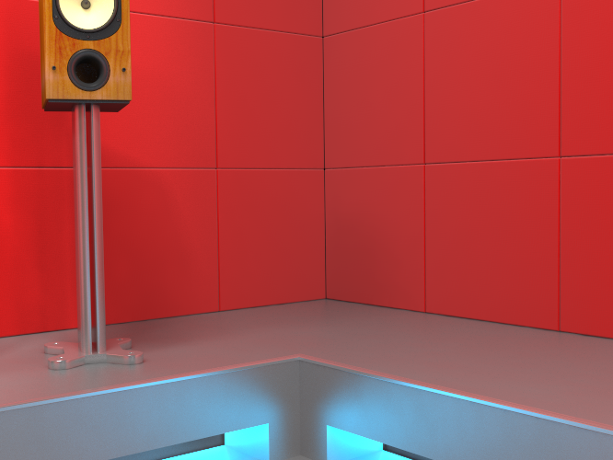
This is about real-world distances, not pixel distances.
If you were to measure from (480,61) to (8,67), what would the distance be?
1.43m

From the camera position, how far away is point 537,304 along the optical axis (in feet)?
8.07

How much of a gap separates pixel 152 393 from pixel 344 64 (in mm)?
1663

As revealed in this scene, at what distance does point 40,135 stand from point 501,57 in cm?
141

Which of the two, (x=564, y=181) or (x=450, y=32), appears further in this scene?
(x=450, y=32)

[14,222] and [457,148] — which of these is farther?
[457,148]

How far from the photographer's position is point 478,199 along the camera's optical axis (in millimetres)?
2606

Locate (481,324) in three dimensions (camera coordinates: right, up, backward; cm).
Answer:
(53, -29, -255)

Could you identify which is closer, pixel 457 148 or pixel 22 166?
pixel 22 166

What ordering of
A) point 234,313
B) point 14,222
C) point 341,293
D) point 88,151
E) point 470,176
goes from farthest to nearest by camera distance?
1. point 341,293
2. point 234,313
3. point 470,176
4. point 14,222
5. point 88,151

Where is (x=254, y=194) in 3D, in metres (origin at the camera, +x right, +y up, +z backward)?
(-0.19, 0.13, -2.93)

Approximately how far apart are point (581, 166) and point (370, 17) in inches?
38.8

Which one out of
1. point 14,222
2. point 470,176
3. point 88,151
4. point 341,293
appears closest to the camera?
point 88,151

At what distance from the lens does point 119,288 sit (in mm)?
2586

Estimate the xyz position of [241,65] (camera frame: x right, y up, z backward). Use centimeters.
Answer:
(-23, 58, -288)

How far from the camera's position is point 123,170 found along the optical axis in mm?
2586

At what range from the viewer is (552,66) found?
7.85 feet

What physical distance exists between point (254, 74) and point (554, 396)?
1678mm

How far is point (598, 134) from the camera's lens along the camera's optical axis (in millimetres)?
2297

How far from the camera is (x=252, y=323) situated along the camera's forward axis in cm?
259

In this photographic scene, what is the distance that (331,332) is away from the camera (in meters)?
2.41

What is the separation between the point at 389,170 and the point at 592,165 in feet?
2.48

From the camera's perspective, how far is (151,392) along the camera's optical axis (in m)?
1.77
